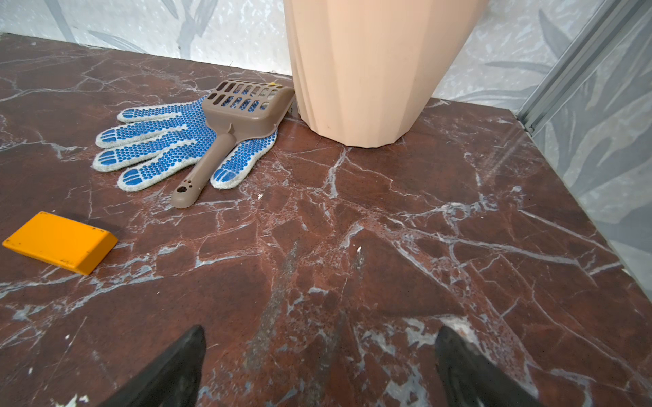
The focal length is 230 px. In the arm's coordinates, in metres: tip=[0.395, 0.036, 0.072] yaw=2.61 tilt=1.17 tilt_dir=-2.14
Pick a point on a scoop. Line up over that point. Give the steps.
Scoop: at (245, 108)
Where the gripper would land: (306, 363)
Error right in the image ~ -0.073 m
Error up in the image ~ 0.212 m
Image right, in the arm's axes = (cos(yaw), sin(yaw)) = (cos(2.61), sin(2.61)) = (-0.862, 0.507)
Image up, in the arm's axes = (-sin(yaw), cos(yaw)) = (-0.507, -0.862)
Move = error right * image right + error up * image up = -0.073 * (-0.862, 0.507) + 0.212 * (-0.507, -0.862) = (-0.045, -0.220) m
Target = tip + move = (0.395, 0.036) + (-0.045, -0.220) = (0.350, -0.184) m
Distance to move = sqrt((-0.045)**2 + (-0.220)**2) = 0.225 m
Lined up before moving (within 0.02 m)? 0.225 >= 0.02, so no
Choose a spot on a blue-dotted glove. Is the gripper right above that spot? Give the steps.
Blue-dotted glove: at (168, 137)
Where the gripper would land: (306, 363)
Error right in the image ~ -0.152 m
Error up in the image ~ 0.189 m
Image right, in the arm's axes = (cos(yaw), sin(yaw)) = (cos(2.61), sin(2.61)) = (-0.862, 0.507)
Image up, in the arm's axes = (-sin(yaw), cos(yaw)) = (-0.507, -0.862)
Move = error right * image right + error up * image up = -0.152 * (-0.862, 0.507) + 0.189 * (-0.507, -0.862) = (0.035, -0.240) m
Target = tip + move = (0.395, 0.036) + (0.035, -0.240) = (0.430, -0.204) m
Distance to move = sqrt(0.035**2 + (-0.240)**2) = 0.243 m
Lined up (within 0.02 m)? 0.243 >= 0.02, so no
